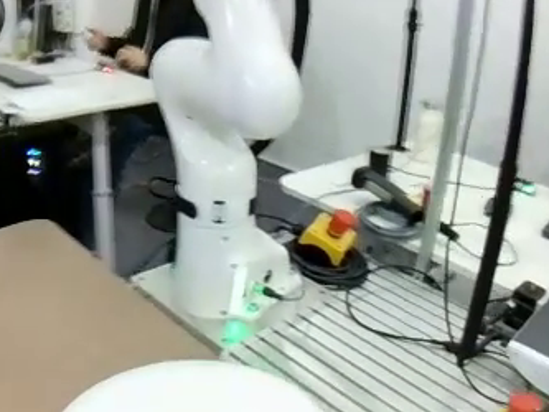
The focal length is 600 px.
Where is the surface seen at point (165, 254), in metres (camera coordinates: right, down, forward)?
(-0.467, 0.209, 2.533)

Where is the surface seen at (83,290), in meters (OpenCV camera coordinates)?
(-0.227, 0.101, 0.680)

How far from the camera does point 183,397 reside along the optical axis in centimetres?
10.9

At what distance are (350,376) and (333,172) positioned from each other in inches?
25.34

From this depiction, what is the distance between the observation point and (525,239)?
1.126 m

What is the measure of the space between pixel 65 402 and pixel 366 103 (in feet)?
8.559

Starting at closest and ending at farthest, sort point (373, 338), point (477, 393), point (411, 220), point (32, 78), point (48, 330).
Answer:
point (48, 330) → point (477, 393) → point (373, 338) → point (411, 220) → point (32, 78)

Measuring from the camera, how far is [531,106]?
91.20 inches

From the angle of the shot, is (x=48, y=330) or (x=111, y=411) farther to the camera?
(x=48, y=330)

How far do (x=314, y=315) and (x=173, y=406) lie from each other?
0.829m

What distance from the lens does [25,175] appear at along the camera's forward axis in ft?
8.155

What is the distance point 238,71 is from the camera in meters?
0.696

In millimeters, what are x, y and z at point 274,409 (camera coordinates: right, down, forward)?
(1, 38, 106)

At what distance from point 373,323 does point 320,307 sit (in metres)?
0.089

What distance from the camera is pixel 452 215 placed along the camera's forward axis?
3.883ft

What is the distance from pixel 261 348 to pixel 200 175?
0.849 feet

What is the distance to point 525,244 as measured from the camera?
1.107 metres

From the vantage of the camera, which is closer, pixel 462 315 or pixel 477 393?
pixel 477 393

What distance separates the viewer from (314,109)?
3180mm

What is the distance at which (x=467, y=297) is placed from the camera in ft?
3.241

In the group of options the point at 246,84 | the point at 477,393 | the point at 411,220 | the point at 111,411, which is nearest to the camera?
the point at 111,411

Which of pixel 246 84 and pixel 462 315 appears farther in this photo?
pixel 462 315

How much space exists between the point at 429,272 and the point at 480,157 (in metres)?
1.583
